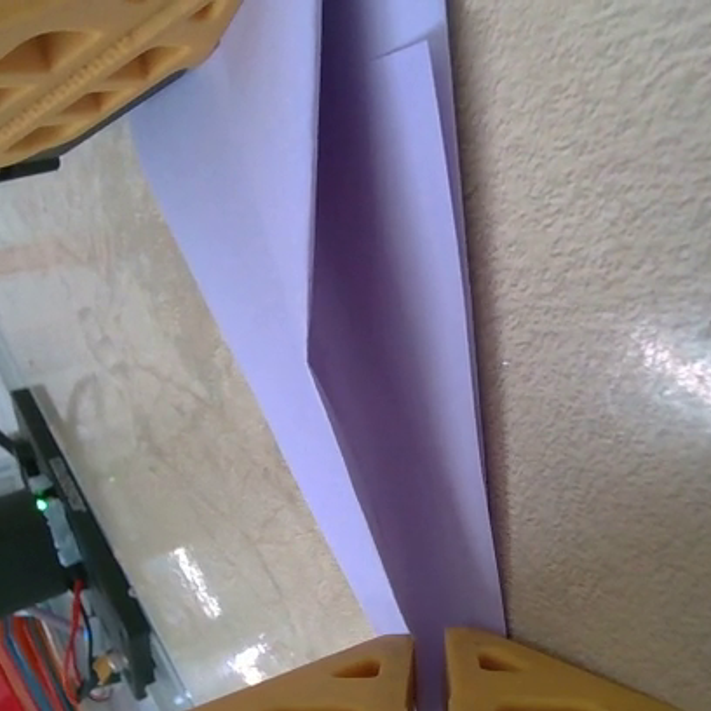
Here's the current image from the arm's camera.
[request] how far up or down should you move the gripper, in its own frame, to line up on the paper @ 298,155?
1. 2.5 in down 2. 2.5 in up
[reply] 2.
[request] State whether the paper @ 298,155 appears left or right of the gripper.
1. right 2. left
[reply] 2.
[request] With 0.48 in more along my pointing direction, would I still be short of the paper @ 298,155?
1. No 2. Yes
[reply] 2.
